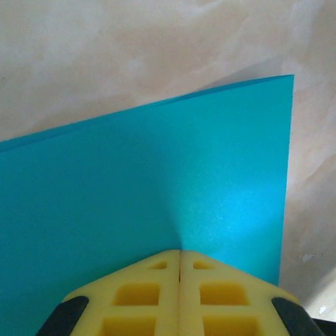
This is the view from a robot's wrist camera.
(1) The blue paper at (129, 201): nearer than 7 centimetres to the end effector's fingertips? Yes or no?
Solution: Yes.
